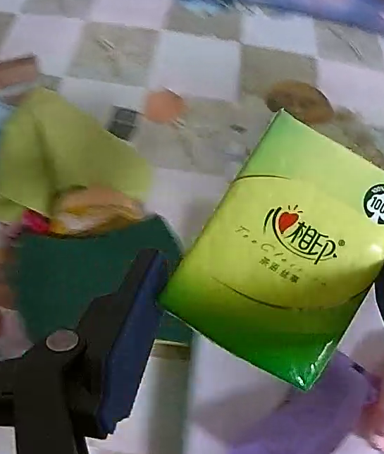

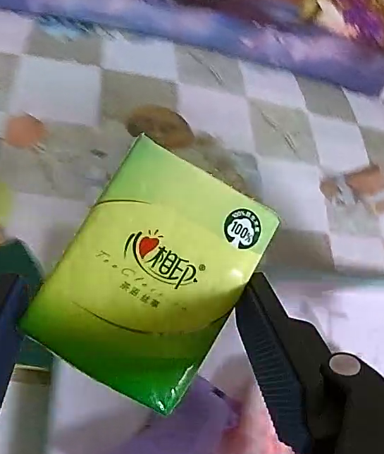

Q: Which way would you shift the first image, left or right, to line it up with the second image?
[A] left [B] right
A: A
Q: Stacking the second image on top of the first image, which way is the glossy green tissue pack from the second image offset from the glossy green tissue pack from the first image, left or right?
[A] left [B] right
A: A
